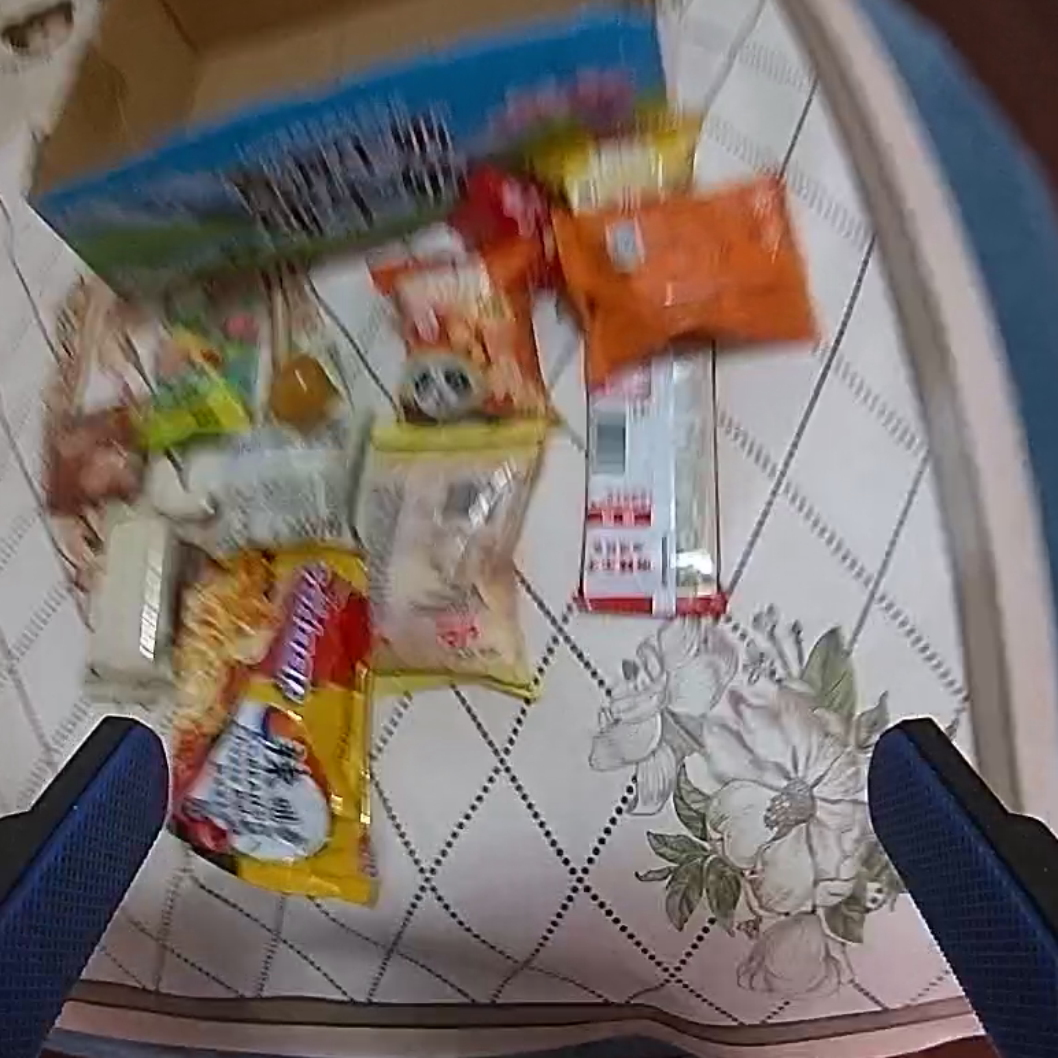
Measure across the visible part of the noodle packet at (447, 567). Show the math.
Real size ≈ 9.1 cm
Edge pixels: (442, 684), (454, 427)
Size in pixels = √((454 − 442)² + (684 − 427)²) = 257 px
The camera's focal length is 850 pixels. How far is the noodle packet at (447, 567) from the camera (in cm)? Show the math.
Depth = focal length × real size / size in pixels = 850 × 9.1 / 257 = 30.1 cm
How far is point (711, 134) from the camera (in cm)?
32.6
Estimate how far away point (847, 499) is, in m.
0.258
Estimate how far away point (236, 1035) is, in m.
0.299
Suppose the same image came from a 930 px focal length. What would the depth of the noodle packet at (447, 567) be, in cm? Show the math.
Depth = focal length × real size / size in pixels = 930 × 9.1 / 257 = 32.9 cm
